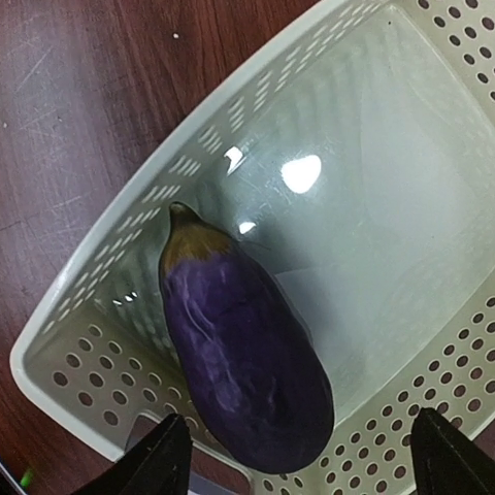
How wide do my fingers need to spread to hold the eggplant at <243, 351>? about 5.9 centimetres
